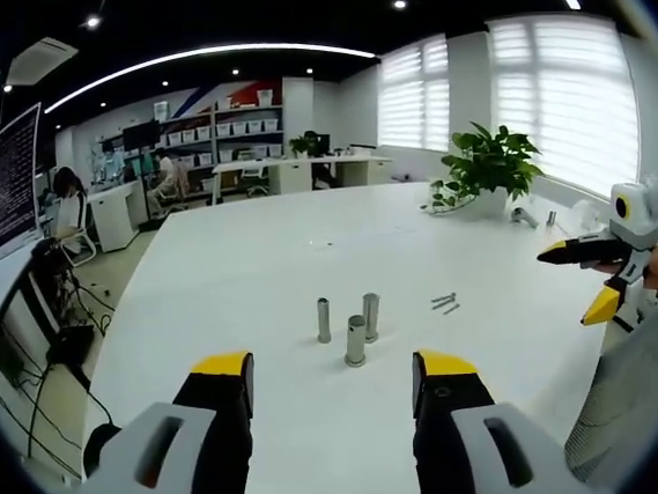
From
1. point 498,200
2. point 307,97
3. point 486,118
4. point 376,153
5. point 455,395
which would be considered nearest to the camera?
point 455,395

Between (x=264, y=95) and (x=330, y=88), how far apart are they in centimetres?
164.8

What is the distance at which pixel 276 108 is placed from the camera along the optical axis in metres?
4.754

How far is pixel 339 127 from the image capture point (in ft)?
18.150

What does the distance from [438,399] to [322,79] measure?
21.001ft

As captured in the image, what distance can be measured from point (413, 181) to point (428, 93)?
1.425 m

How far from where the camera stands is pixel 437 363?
86 mm

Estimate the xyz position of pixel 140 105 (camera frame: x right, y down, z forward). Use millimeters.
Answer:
(-4232, -3181, 3564)

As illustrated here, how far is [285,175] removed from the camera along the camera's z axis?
3.000 meters

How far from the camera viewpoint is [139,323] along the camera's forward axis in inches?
11.73

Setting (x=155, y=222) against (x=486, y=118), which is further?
(x=155, y=222)

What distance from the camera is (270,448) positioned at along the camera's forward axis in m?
0.163

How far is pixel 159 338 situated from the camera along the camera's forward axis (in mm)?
277

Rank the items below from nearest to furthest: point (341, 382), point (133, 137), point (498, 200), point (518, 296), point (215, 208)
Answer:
point (341, 382) < point (518, 296) < point (498, 200) < point (215, 208) < point (133, 137)

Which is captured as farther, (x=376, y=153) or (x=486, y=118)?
(x=376, y=153)

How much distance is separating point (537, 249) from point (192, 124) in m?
5.807

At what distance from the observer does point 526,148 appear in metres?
0.614

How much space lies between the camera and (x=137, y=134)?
2527 millimetres

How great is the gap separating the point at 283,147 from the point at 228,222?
4.921 m

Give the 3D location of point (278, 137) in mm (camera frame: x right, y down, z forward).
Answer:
(-1130, -2450, 4991)

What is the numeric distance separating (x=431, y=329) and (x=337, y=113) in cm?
608.9

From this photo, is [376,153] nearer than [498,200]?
No

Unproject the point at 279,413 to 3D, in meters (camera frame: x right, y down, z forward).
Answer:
(-0.050, 0.167, 0.201)
